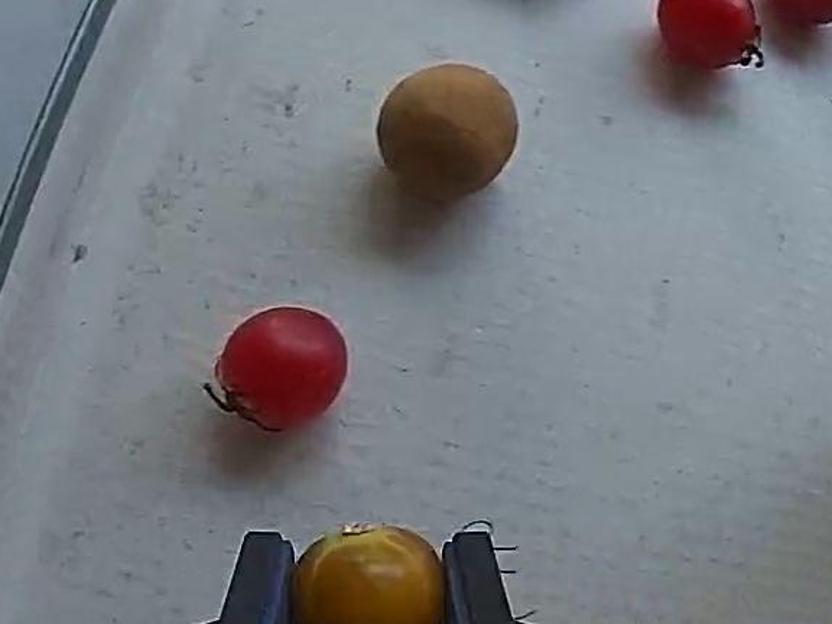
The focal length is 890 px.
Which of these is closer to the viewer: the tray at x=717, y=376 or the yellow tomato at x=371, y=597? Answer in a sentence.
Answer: Out of the tray at x=717, y=376 and the yellow tomato at x=371, y=597, closest to the camera is the yellow tomato.
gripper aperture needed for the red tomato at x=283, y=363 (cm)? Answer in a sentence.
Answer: Edge to edge, the red tomato at x=283, y=363 spans 2.0 centimetres.
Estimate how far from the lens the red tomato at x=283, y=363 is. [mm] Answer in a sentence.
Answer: The red tomato at x=283, y=363 sits 140 millimetres from the camera.
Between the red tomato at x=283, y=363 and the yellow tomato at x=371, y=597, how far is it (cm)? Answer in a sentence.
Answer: The vector from the yellow tomato at x=371, y=597 to the red tomato at x=283, y=363 has a length of 4.2 centimetres.
